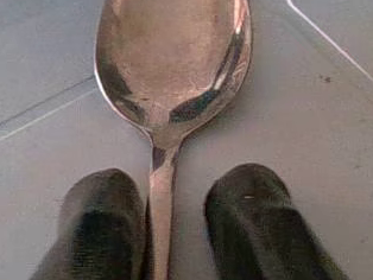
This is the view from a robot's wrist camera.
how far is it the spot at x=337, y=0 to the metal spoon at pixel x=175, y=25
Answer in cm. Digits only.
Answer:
4.9
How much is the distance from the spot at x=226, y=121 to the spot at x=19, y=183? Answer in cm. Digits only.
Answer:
5.3
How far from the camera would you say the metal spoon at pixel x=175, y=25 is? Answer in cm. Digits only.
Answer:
13.0
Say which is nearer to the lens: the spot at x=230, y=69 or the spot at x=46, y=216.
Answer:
spot at x=46, y=216
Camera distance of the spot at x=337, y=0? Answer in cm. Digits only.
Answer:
14.4
